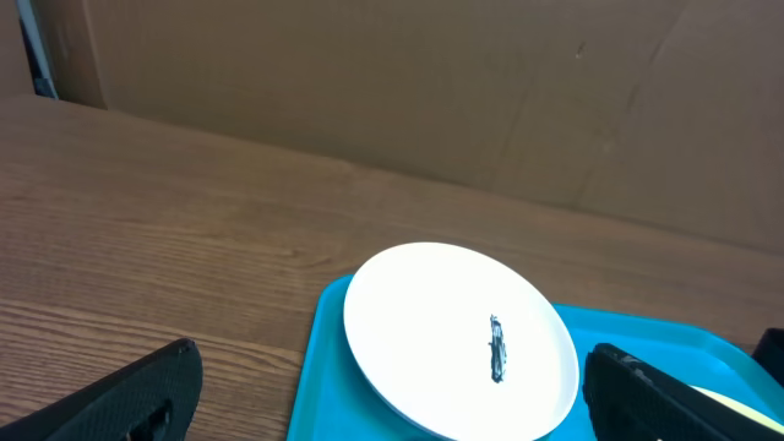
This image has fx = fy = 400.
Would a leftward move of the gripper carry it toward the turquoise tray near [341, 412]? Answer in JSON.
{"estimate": true}
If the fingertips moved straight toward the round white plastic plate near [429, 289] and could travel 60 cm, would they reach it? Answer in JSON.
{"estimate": true}
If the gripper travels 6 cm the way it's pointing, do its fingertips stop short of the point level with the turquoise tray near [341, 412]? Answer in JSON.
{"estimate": true}
